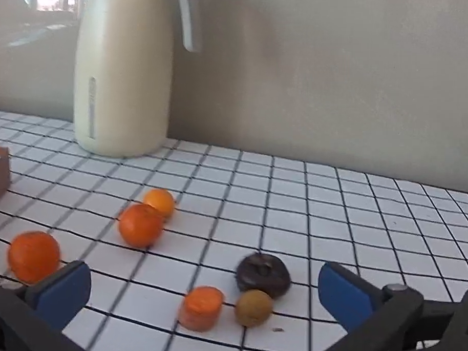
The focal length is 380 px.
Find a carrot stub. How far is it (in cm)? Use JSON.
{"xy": [199, 311], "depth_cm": 24.0}
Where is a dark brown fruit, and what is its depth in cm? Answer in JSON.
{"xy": [262, 272], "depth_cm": 27.9}
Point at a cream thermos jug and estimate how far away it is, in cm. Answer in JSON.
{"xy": [123, 76], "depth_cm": 45.5}
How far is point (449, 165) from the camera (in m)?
0.54
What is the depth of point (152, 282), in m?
0.29
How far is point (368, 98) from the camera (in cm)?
53.2
